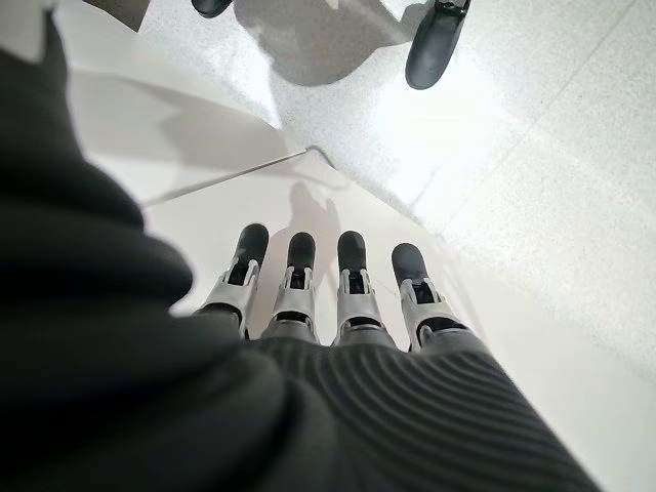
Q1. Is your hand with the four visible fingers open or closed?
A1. Your hand is open, with its fingers extended.

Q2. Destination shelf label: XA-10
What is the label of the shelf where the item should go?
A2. The item should go to the shelf labelled XA-10.

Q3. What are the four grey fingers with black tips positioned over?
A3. They are over a plain white surface.

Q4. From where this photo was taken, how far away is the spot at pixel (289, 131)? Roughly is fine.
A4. Around 56 centimetres.

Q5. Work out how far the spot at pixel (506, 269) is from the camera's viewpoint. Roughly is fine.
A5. Around 59 centimetres.

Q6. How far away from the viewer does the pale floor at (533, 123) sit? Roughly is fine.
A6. Around 49 centimetres.

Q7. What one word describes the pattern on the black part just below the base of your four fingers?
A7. Ridged

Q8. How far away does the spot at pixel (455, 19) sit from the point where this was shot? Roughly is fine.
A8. Around 43 centimetres.

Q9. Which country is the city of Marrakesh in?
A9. Morocco

